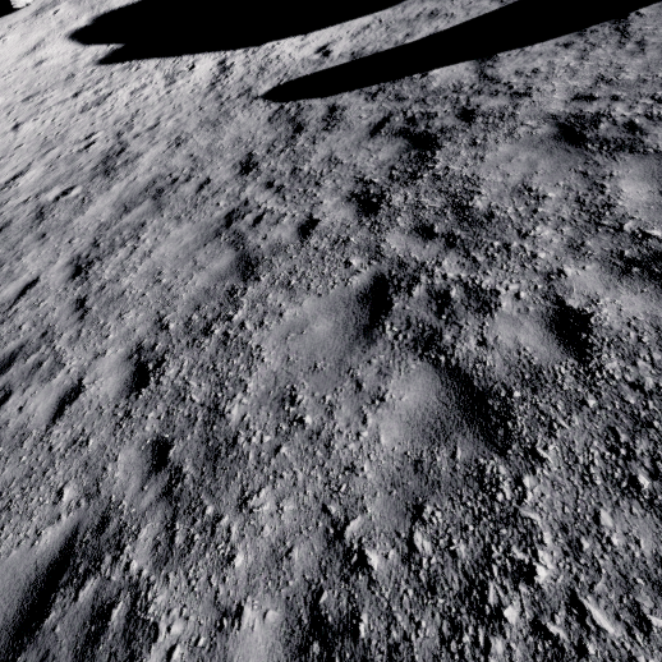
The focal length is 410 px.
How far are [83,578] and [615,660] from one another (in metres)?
3.81

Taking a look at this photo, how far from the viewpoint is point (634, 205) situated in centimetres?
448

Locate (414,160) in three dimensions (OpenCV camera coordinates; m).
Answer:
(1.47, -3.02, 7.05)

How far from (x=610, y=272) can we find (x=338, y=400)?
2.91 meters

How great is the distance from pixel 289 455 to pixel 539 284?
2.98m

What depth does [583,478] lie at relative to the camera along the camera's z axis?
9.24 feet

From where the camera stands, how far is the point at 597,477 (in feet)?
9.16

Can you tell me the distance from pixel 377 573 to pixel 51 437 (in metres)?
4.16

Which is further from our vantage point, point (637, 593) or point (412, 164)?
point (412, 164)

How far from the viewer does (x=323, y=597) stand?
286cm

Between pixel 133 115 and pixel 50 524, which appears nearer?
pixel 50 524

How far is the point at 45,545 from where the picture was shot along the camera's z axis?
391 centimetres

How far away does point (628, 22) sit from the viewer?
27.5ft

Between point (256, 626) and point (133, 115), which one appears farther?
point (133, 115)

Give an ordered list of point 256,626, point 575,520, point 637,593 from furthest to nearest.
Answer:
point 256,626
point 575,520
point 637,593

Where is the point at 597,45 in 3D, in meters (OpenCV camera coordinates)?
(5.46, -5.87, 8.09)

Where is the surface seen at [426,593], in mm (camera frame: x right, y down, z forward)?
(602, 1651, 2684)

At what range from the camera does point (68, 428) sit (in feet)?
16.1

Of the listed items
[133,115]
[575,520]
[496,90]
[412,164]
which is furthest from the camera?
[133,115]

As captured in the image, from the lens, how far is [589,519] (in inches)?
104

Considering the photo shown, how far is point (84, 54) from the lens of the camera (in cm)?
2121

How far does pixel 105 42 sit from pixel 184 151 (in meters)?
17.5

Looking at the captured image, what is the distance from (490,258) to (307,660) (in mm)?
4003
